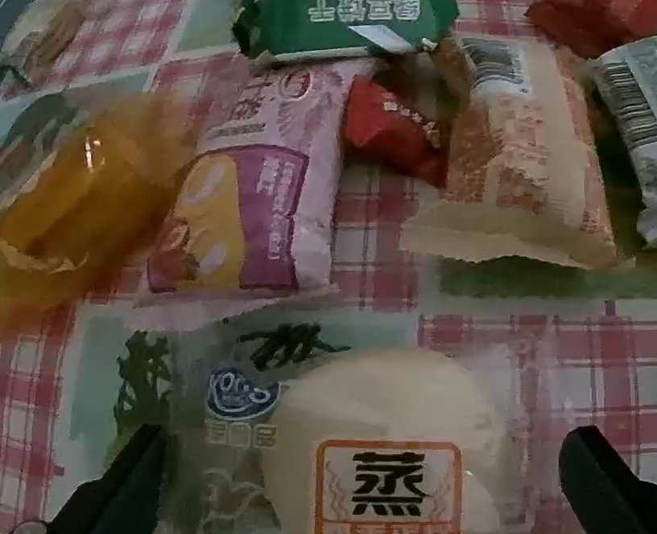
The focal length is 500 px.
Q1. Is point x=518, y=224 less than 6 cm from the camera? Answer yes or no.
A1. No

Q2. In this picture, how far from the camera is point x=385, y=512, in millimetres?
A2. 88 mm

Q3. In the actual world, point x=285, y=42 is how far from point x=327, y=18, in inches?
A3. 0.6 in

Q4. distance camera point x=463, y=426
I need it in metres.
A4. 0.094 m

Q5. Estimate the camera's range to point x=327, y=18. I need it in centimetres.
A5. 14.4 cm

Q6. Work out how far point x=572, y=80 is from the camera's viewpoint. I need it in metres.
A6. 0.144 m

